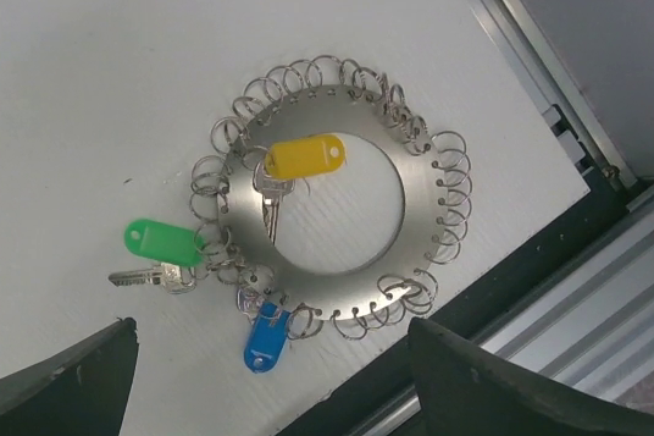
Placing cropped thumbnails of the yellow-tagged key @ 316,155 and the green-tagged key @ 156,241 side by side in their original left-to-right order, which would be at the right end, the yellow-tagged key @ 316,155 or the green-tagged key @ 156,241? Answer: The yellow-tagged key.
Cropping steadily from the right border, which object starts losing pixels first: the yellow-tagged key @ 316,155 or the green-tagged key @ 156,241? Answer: The yellow-tagged key.
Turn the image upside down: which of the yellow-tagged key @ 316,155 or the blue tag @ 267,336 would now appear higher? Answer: The blue tag.
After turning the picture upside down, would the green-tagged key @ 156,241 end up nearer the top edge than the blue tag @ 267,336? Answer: No.
